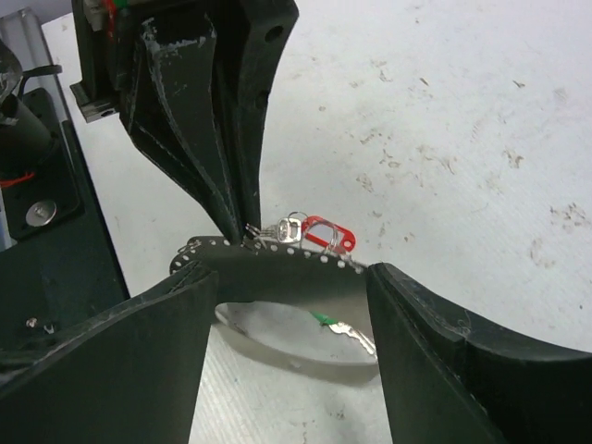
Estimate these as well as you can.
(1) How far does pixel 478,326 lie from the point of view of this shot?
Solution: approx. 8.5 centimetres
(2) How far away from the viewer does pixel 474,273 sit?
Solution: approx. 31.1 centimetres
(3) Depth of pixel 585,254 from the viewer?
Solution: approx. 30.7 centimetres
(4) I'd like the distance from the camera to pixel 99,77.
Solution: approx. 17.1 centimetres
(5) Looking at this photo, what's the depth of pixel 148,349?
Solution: approx. 8.4 centimetres
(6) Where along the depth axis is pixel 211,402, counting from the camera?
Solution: approx. 28.8 centimetres
